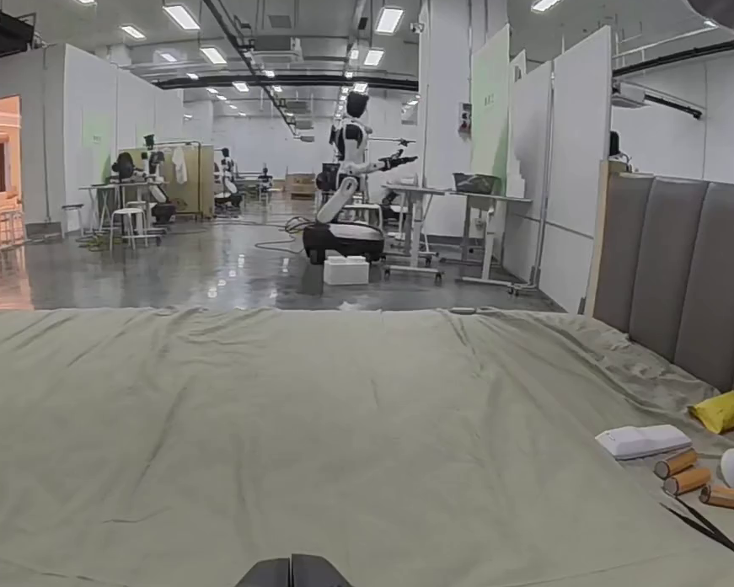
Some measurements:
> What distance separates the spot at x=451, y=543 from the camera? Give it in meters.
0.366 m
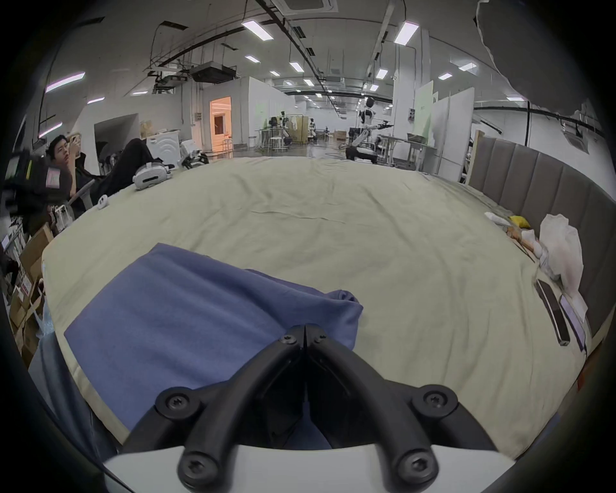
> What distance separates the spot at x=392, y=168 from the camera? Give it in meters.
0.859 m
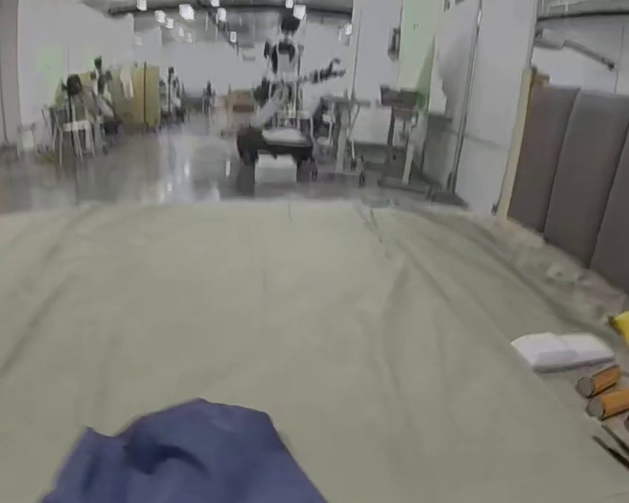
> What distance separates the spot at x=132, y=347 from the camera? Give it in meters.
0.364 m
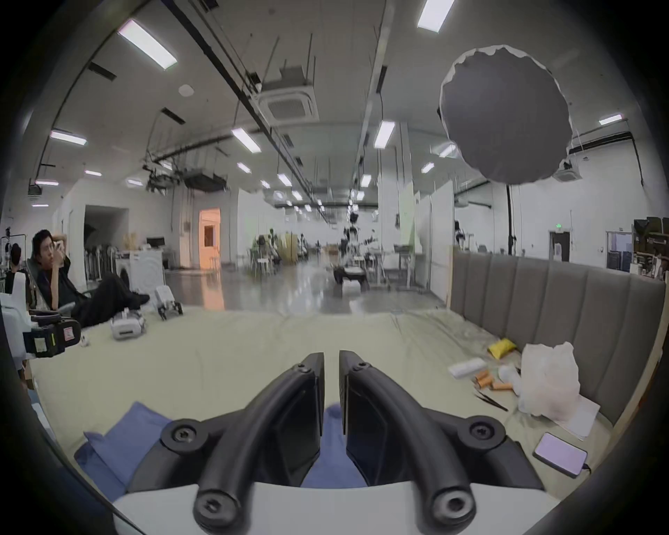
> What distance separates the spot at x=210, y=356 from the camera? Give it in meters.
0.568 m
